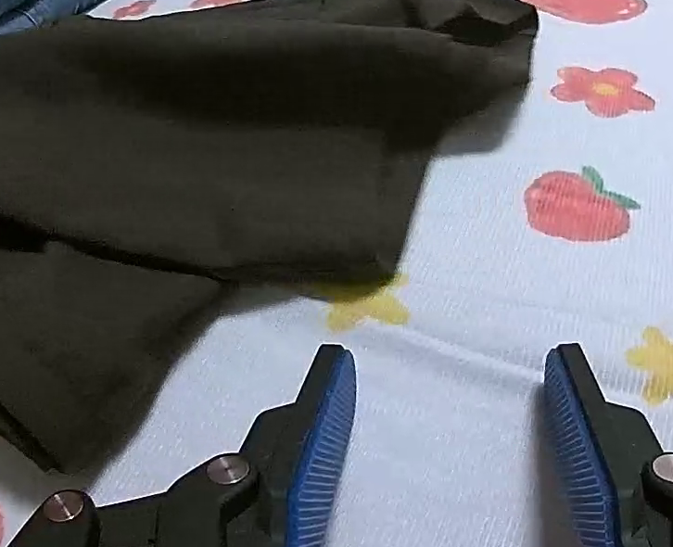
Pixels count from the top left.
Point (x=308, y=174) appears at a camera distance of 20 centimetres.
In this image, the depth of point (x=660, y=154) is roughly 20 centimetres.
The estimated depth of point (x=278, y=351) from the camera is 17 centimetres.
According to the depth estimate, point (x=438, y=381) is 15 centimetres from the camera.
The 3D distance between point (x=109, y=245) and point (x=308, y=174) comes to 7 centimetres.
